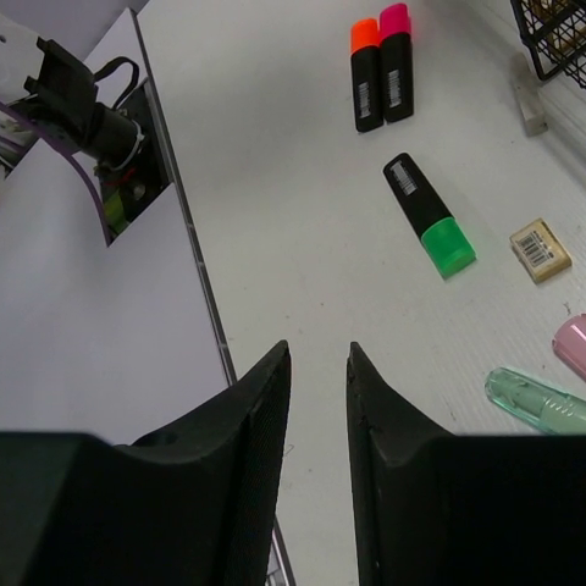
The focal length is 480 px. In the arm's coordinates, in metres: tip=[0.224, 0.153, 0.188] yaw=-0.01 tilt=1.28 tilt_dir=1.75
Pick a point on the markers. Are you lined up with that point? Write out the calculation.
Markers: pixel (381, 79)
Where the gripper would land if lowered straight down: (481, 410)
Offset right in the image ≈ -0.054 m
Offset up in the image ≈ 0.269 m
Image right, in the arm's axes = (cos(yaw), sin(yaw)) = (cos(-0.01), sin(-0.01)) = (1.000, -0.010)
Image up, in the arm's axes = (-sin(yaw), cos(yaw)) = (0.010, 1.000)
Move = offset right · image right + offset up · image up = -0.054 · (1.000, -0.010) + 0.269 · (0.010, 1.000) = (-0.051, 0.270) m
New position = tip + move = (0.224, 0.153) + (-0.051, 0.270) = (0.173, 0.423) m
Distance to move = √((-0.051)² + 0.270²) = 0.275 m
Lined up (within 0.02 m)? 0.275 ≥ 0.02, so no
